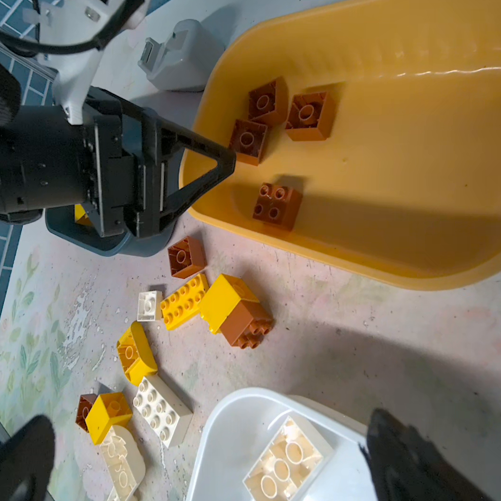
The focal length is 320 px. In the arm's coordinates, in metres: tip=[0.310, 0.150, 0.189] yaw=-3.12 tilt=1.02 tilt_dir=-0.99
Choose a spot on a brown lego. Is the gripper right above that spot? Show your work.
Brown lego: pixel (277, 205)
Going straight down, the gripper lands at: (369, 393)
Offset right in the picture ≈ -0.042 m
Offset up in the picture ≈ 0.137 m
Picture right, in the arm's axes = (cos(yaw), sin(yaw)) = (cos(-3.12), sin(-3.12)) = (-1.000, -0.022)
Picture up, in the arm's axes = (-sin(yaw), cos(yaw)) = (0.022, -1.000)
Move = offset right × picture right + offset up × picture up = -0.042 × (-1.000, -0.022) + 0.137 × (0.022, -1.000) = (0.045, -0.136) m
Goal = tip + move = (0.310, 0.150) + (0.045, -0.136) = (0.355, 0.014) m
Length of the move = √(0.045² + (-0.136)²) = 0.143 m
Lined up (within 0.02 m)? 0.143 ≥ 0.02, so no
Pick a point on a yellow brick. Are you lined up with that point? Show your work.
Yellow brick: pixel (135, 354)
Going straight down, the gripper lands at: (369, 393)
Offset right in the picture ≈ -0.234 m
Offset up in the picture ≈ 0.030 m
Picture right, in the arm's axes = (cos(yaw), sin(yaw)) = (cos(-3.12), sin(-3.12)) = (-1.000, -0.022)
Picture up, in the arm's axes = (-sin(yaw), cos(yaw)) = (0.022, -1.000)
Move = offset right × picture right + offset up × picture up = -0.234 × (-1.000, -0.022) + 0.030 × (0.022, -1.000) = (0.235, -0.025) m
Goal = tip + move = (0.310, 0.150) + (0.235, -0.025) = (0.545, 0.125) m
Length of the move = √(0.235² + (-0.025)²) = 0.236 m
Lined up (within 0.02 m)? 0.236 ≥ 0.02, so no
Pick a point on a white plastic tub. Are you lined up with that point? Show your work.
White plastic tub: pixel (249, 415)
Going straight down, the gripper lands at: (369, 393)
Offset right in the picture ≈ -0.077 m
Offset up in the picture ≈ -0.015 m
Picture right, in the arm's axes = (cos(yaw), sin(yaw)) = (cos(-3.12), sin(-3.12)) = (-1.000, -0.022)
Picture up, in the arm's axes = (-sin(yaw), cos(yaw)) = (0.022, -1.000)
Move = offset right × picture right + offset up × picture up = -0.077 × (-1.000, -0.022) + (-0.015) × (0.022, -1.000) = (0.077, 0.017) m
Goal = tip + move = (0.310, 0.150) + (0.077, 0.017) = (0.387, 0.167) m
Length of the move = √(0.077² + 0.017²) = 0.079 m
Lined up (within 0.02 m)? 0.079 ≥ 0.02, so no
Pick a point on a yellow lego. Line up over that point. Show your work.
Yellow lego: pixel (109, 411)
Going straight down, the gripper lands at: (369, 393)
Offset right in the picture ≈ -0.266 m
Offset up in the picture ≈ -0.026 m
Picture right, in the arm's axes = (cos(yaw), sin(yaw)) = (cos(-3.12), sin(-3.12)) = (-1.000, -0.022)
Picture up, in the arm's axes = (-sin(yaw), cos(yaw)) = (0.022, -1.000)
Move = offset right × picture right + offset up × picture up = -0.266 × (-1.000, -0.022) + (-0.026) × (0.022, -1.000) = (0.265, 0.032) m
Goal = tip + move = (0.310, 0.150) + (0.265, 0.032) = (0.575, 0.182) m
Length of the move = √(0.265² + 0.032²) = 0.267 m
Lined up to begin with (within 0.02 m)? 0.267 ≥ 0.02, so no
